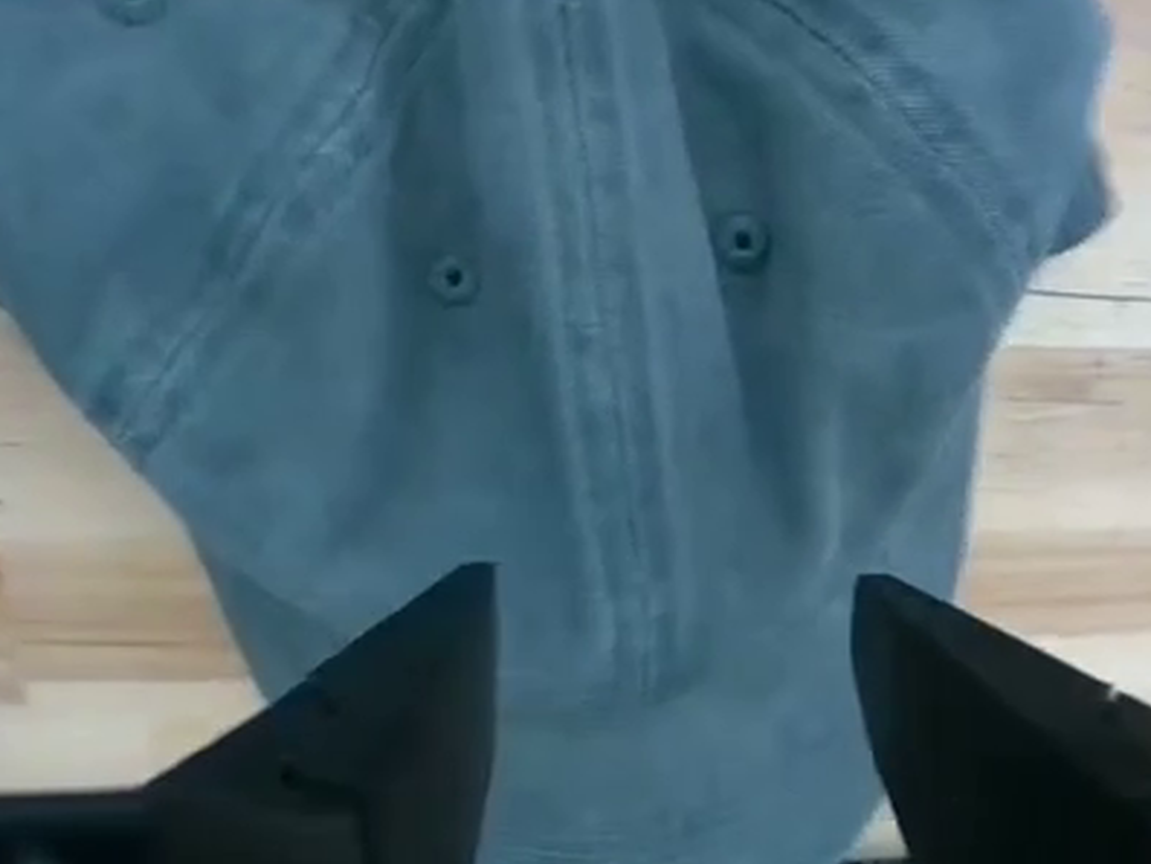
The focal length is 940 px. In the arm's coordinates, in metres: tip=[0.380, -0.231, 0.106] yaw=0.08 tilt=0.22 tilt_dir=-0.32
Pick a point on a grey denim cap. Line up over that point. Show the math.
Grey denim cap: pixel (456, 294)
Where the gripper would land: (595, 417)
Gap right in the picture: about -0.021 m
Gap up in the picture: about 0.021 m
Picture right, in the arm's axes = (cos(yaw), sin(yaw)) = (cos(0.08), sin(0.08)) = (0.997, 0.080)
Picture up, in the arm's axes = (-sin(yaw), cos(yaw)) = (-0.080, 0.997)
Move = gap right * picture right + gap up * picture up = -0.021 * (0.997, 0.080) + 0.021 * (-0.080, 0.997) = (-0.023, 0.019) m
New position = tip + move = (0.380, -0.231) + (-0.023, 0.019) = (0.357, -0.212) m
Length of the move = sqrt((-0.023)^2 + 0.019^2) = 0.030 m
Already lined up (within 0.02 m)? 0.030 >= 0.02, so no
